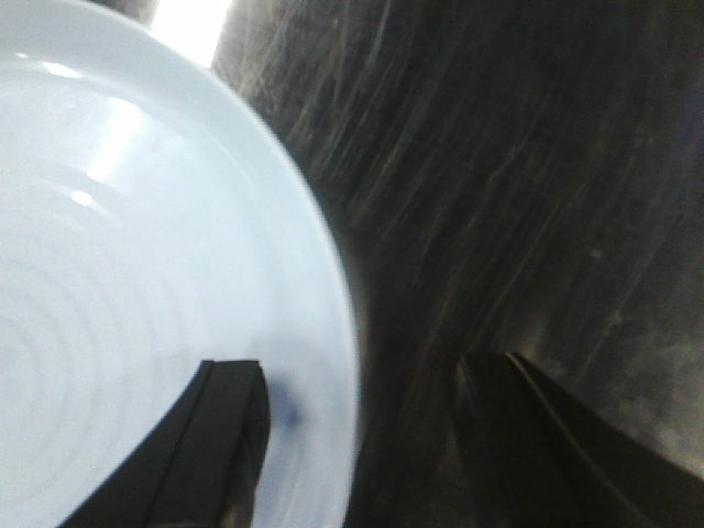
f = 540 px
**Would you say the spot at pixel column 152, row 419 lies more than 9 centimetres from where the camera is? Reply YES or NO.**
YES

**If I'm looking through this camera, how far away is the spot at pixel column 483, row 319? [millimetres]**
About 140 millimetres

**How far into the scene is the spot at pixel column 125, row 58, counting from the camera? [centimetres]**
About 15.4 centimetres

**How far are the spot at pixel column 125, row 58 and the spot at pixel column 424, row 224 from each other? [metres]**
About 0.095 metres

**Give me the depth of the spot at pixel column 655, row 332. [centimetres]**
About 13.6 centimetres

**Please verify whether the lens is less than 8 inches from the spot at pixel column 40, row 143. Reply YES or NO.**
YES

